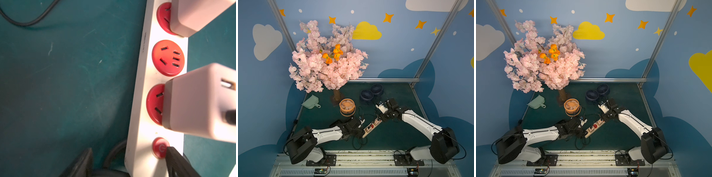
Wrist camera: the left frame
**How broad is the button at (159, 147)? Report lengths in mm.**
13 mm

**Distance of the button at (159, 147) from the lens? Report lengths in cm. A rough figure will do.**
9 cm

